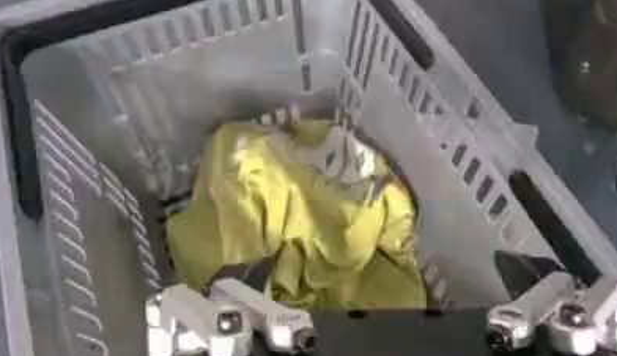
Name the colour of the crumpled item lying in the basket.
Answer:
Yellow
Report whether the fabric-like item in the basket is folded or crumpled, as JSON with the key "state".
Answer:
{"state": "crumpled"}
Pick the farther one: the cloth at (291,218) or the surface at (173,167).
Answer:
The surface at (173,167) sits farther back.
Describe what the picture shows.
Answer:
A crumpled yellow cloth lies in a pale plastic basket with slotted sides, with robot gripper parts visible along the bottom edge of the view.
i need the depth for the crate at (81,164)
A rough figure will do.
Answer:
Looks like 0.42 metres.
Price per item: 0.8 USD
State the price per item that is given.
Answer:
The price per item is 0.8 USD.
